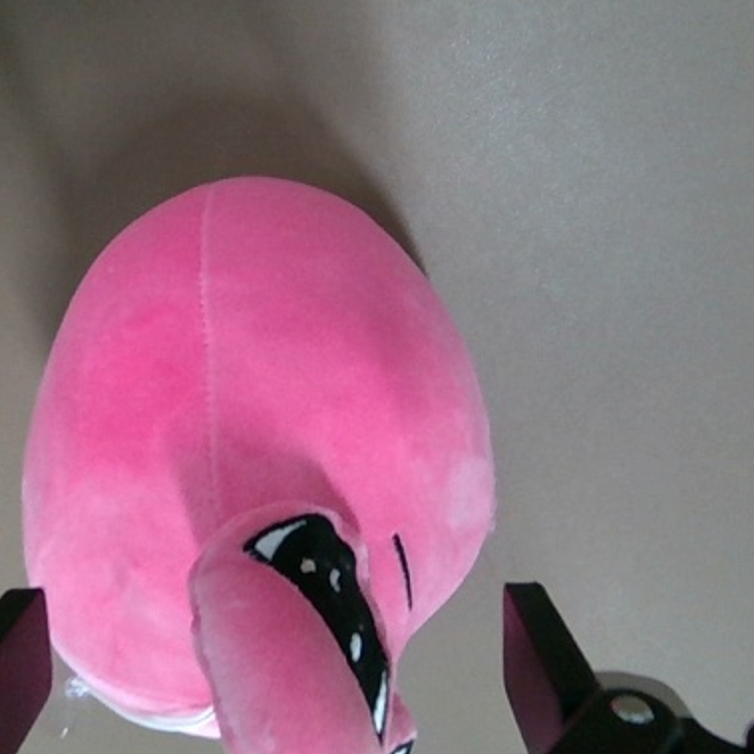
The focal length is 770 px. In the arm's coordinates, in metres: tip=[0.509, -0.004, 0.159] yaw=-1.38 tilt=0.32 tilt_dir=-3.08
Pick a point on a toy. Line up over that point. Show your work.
Toy: pixel (257, 484)
Going straight down, the gripper lands at: (276, 597)
Error right in the picture ≈ -0.006 m
Error up in the picture ≈ 0.012 m
Picture right, in the arm's axes = (cos(yaw), sin(yaw)) = (cos(-1.38), sin(-1.38)) = (0.190, -0.982)
Picture up, in the arm's axes = (-sin(yaw), cos(yaw)) = (0.982, 0.190)
Move = error right * picture right + error up * picture up = -0.006 * (0.190, -0.982) + 0.012 * (0.982, 0.190) = (0.011, 0.008) m
New position = tip + move = (0.509, -0.004) + (0.011, 0.008) = (0.520, 0.004) m
Distance to move = sqrt(0.011^2 + 0.008^2) = 0.014 m
Already lined up (within 0.02 m)? 0.014 < 0.02, so yes
